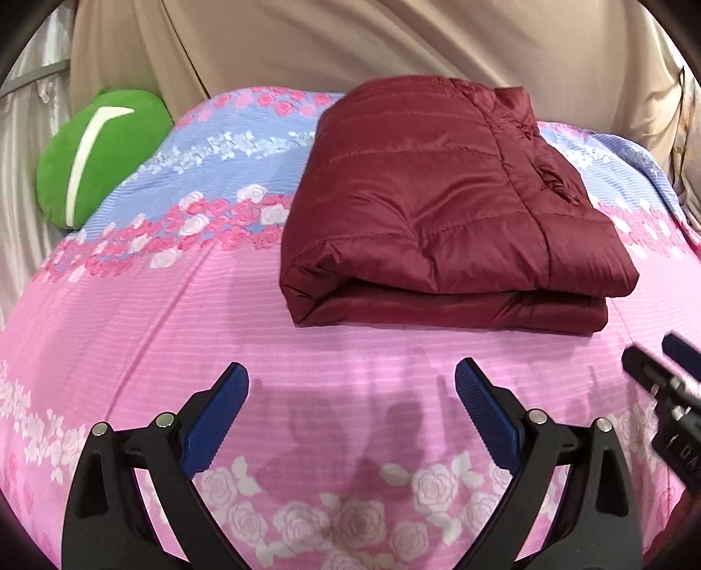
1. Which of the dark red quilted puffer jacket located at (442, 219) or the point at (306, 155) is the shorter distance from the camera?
dark red quilted puffer jacket located at (442, 219)
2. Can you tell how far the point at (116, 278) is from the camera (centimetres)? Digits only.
21.2
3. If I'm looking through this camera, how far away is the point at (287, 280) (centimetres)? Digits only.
13.9
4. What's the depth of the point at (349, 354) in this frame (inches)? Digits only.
5.8
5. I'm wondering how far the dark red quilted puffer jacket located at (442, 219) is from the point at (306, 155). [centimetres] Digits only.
28.9
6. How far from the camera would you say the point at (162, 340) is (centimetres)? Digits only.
15.6
